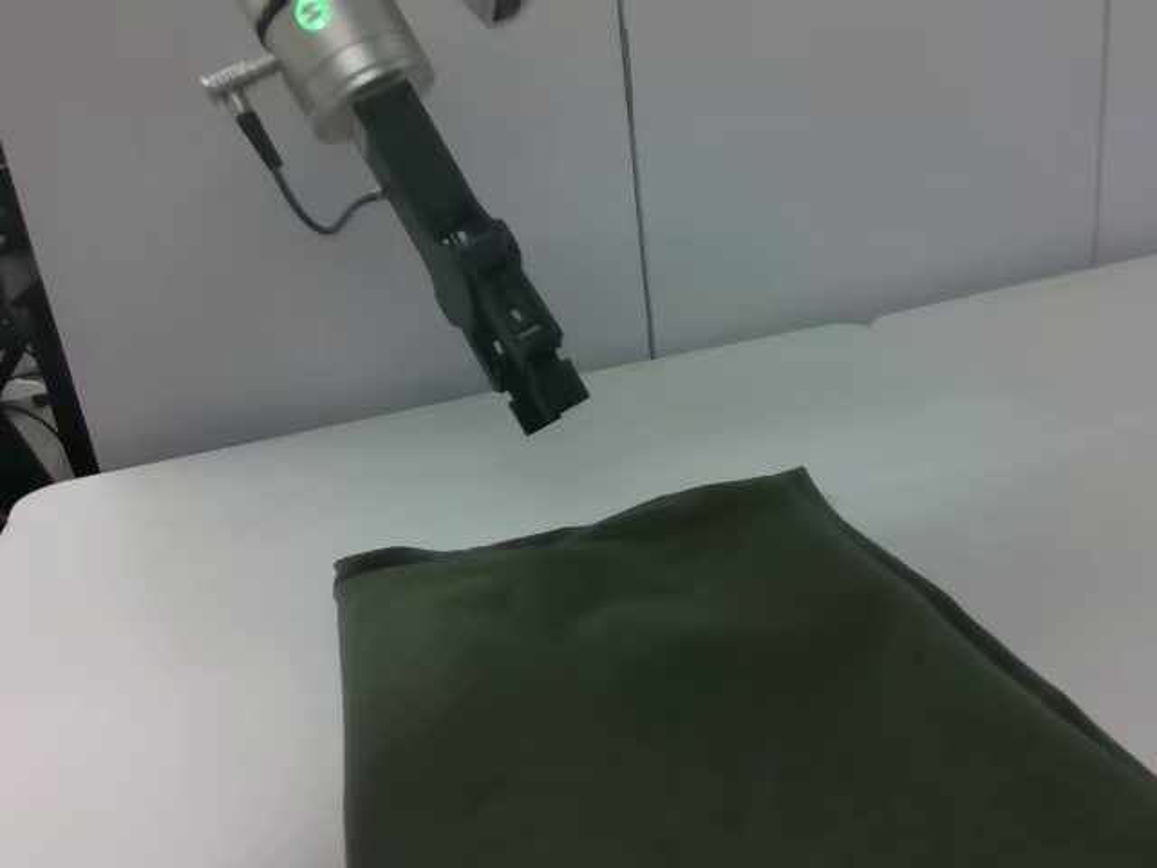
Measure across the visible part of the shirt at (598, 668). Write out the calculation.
Real size ≈ 26.0 cm
Endpoints: (342, 668), (1029, 668)
Apparent size = 1029 - 342 = 687 px
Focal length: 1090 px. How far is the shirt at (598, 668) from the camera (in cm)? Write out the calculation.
Depth = focal length * real size / apparent size = 1090 * 26.0 / 687 = 41.3 cm
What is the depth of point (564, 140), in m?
0.764
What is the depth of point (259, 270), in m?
0.743
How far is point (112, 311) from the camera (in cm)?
72.8
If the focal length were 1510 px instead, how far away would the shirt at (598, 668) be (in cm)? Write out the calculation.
Depth = focal length * real size / apparent size = 1510 * 26.0 / 687 = 57.1 cm
